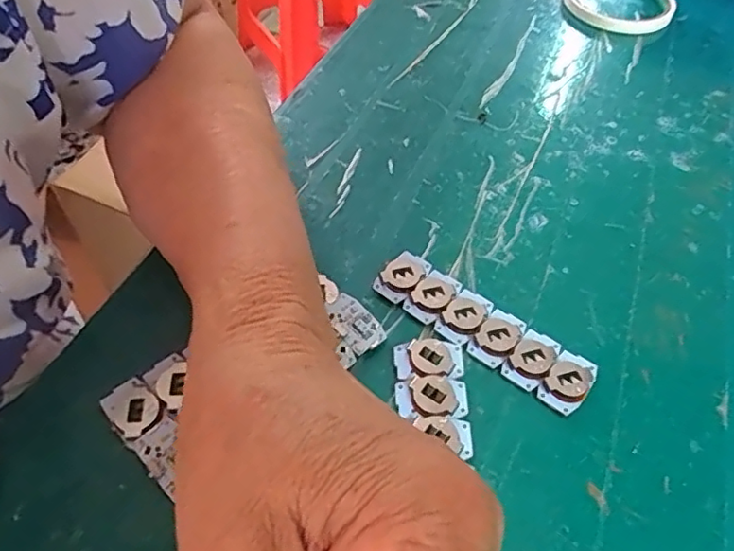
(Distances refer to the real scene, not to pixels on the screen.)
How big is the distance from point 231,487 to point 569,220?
0.24 m

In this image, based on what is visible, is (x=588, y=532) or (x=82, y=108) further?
(x=82, y=108)

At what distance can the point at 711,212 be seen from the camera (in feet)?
1.05

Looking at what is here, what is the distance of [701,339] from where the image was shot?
27.1 centimetres

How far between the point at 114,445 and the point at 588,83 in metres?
0.36

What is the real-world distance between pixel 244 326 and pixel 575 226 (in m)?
0.21

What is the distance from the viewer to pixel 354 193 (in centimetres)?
32.6

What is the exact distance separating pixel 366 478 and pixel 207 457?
41mm

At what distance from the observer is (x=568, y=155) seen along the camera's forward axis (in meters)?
0.35

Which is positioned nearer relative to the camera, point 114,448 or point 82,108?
point 114,448

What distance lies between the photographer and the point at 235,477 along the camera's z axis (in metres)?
0.14

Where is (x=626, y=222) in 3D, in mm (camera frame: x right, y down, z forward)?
(144, -29, 318)

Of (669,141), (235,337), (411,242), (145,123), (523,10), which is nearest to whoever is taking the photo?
(235,337)

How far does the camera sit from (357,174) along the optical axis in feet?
1.10

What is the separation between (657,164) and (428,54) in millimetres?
174

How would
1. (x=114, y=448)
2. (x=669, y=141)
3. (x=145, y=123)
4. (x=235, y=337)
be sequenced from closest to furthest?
(x=235, y=337), (x=114, y=448), (x=145, y=123), (x=669, y=141)

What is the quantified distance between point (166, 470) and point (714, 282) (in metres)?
0.27

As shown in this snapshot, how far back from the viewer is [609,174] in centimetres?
34.4

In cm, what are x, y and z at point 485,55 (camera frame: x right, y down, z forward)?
(8.7, -16.1, 42.5)

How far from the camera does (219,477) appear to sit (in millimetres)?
139

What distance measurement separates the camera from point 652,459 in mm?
233

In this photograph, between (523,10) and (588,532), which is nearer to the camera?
(588,532)

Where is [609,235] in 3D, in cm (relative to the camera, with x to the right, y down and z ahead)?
(13.2, -2.2, 31.2)
